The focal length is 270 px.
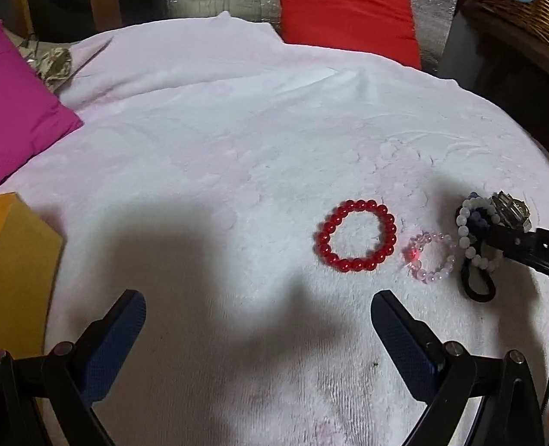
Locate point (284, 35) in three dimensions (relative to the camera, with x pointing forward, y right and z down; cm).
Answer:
(54.9, 3.3, -47.2)

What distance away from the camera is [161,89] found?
13.74 inches

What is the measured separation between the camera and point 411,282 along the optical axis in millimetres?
171

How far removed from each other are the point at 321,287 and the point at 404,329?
0.292 ft

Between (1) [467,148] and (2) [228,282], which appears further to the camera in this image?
(1) [467,148]

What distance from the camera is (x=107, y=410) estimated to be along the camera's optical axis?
10.6cm

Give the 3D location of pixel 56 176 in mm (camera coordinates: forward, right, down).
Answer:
(223, -247, -52)

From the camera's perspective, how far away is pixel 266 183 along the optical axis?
22.0 cm

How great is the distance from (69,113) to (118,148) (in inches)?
6.72

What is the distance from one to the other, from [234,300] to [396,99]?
1.238 ft

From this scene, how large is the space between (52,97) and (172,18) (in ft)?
2.086

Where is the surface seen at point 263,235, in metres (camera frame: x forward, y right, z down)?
(0.190, -0.008, 0.009)

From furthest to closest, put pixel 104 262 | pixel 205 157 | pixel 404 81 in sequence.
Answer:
pixel 404 81 > pixel 205 157 > pixel 104 262

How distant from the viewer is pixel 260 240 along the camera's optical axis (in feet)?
0.617

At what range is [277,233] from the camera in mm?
191

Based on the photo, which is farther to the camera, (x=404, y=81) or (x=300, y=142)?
(x=404, y=81)

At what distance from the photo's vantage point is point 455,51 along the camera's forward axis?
25.91 inches

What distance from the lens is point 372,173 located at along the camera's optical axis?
234 mm

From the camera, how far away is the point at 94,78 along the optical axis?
34.0cm

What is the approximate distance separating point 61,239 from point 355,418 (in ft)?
0.788

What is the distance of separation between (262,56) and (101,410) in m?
0.496

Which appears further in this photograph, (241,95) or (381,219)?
(241,95)

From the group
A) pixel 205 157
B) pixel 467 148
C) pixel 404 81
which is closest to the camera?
pixel 205 157
